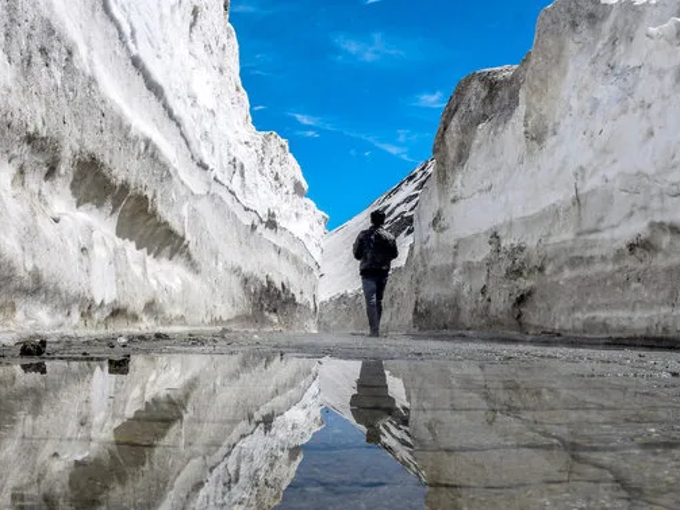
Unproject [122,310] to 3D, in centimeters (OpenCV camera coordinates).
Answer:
(-198, 50, 607)

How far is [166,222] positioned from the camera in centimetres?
759

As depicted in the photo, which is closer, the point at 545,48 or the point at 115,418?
the point at 115,418

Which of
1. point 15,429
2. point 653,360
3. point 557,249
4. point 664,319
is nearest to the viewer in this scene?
point 15,429

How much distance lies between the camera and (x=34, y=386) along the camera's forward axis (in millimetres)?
2038

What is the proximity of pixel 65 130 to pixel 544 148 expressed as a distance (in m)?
7.45

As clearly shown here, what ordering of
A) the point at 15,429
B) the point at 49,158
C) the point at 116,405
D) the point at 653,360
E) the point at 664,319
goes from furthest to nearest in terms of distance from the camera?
the point at 664,319 → the point at 49,158 → the point at 653,360 → the point at 116,405 → the point at 15,429

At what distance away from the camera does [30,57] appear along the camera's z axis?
15.0 ft

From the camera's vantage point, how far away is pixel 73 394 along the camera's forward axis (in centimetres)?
194

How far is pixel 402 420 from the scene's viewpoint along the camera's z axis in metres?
1.77

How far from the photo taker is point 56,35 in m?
4.92

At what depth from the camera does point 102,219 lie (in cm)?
606

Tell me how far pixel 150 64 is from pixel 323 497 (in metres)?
6.97

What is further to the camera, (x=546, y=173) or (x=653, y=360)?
(x=546, y=173)

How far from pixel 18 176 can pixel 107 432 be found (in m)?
3.55

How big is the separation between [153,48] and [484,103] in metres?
7.86

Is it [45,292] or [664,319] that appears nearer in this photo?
[45,292]

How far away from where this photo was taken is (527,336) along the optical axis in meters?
9.25

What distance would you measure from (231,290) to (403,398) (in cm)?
899

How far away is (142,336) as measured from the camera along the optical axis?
19.0ft

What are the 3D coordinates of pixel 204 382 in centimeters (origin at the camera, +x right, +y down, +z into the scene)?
(-50, 47, 245)

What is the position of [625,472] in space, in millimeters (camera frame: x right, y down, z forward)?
(508, 388, 1160)

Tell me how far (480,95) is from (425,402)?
1261 centimetres
